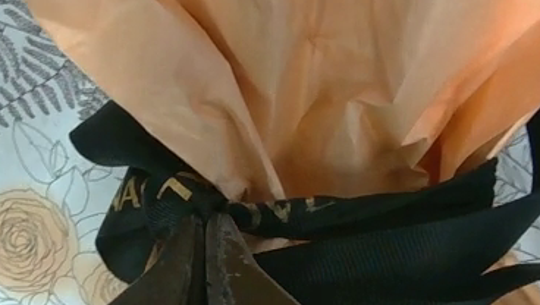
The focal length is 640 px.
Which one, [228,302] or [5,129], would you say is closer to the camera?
[228,302]

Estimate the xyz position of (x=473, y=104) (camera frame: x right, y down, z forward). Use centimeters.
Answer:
(4.6, -1.1, 15.2)

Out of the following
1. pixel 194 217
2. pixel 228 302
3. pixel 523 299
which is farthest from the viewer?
pixel 523 299

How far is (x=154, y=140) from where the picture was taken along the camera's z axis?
0.158m

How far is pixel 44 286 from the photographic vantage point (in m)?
0.226

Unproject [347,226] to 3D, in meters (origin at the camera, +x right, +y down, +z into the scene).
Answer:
(0.017, 0.017, 0.144)

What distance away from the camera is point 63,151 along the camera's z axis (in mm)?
221

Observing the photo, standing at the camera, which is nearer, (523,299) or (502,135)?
(502,135)

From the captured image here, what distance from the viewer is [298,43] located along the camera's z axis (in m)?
0.148

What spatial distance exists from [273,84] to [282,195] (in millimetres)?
26

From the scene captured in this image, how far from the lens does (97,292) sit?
0.226 meters

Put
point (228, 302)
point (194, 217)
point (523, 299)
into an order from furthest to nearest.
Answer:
point (523, 299), point (194, 217), point (228, 302)

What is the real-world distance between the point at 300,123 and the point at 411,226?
36 mm

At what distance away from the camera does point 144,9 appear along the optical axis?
0.459 ft

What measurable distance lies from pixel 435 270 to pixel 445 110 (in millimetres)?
37

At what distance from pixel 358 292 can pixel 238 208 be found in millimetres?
32

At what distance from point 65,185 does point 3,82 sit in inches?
1.69

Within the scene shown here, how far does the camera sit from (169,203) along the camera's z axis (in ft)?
0.482

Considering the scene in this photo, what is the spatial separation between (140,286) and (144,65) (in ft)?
0.200

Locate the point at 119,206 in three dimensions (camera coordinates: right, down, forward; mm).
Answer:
(-40, 14, 166)

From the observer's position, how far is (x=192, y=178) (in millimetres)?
149

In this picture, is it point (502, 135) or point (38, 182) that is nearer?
point (502, 135)

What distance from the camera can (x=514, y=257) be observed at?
0.219 metres
